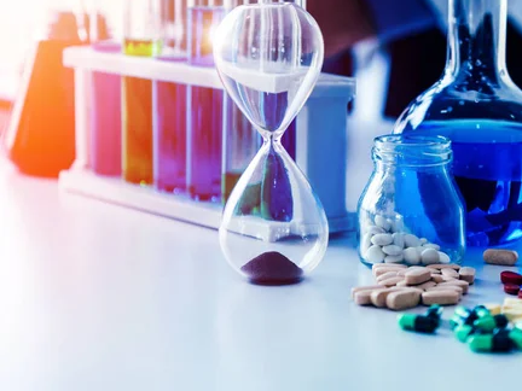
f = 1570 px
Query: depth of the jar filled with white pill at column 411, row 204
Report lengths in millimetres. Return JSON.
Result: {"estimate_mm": 805}
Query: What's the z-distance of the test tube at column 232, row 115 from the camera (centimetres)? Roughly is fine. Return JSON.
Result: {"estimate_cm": 88}
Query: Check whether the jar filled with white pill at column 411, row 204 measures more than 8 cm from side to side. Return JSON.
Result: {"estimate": false}
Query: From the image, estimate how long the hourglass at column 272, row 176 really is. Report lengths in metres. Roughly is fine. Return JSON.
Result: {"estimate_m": 0.14}
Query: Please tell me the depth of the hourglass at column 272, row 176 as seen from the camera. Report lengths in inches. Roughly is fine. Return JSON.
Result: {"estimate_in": 31}
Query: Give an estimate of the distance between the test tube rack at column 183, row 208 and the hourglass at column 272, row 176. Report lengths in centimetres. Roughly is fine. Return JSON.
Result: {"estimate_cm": 12}
